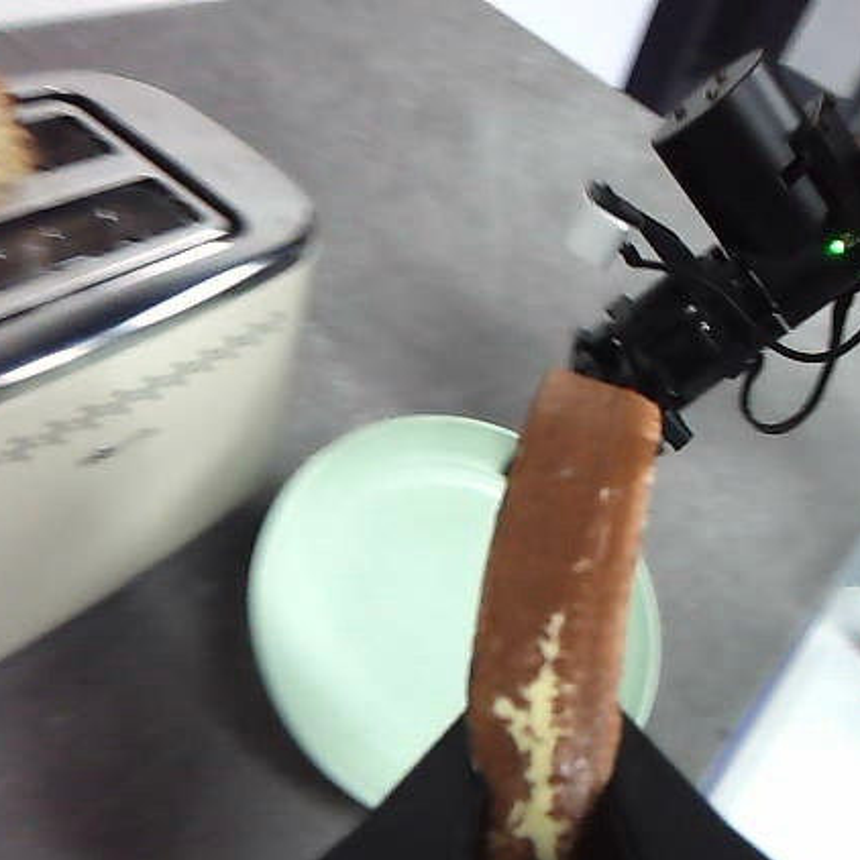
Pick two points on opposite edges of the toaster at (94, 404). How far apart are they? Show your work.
True span ≈ 24.2 cm
Opposite edges: (94, 72), (94, 602)
Span in pixels = 602 − 72 = 530 px
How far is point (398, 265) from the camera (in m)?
0.72
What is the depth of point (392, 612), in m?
0.47
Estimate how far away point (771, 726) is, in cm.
54.1
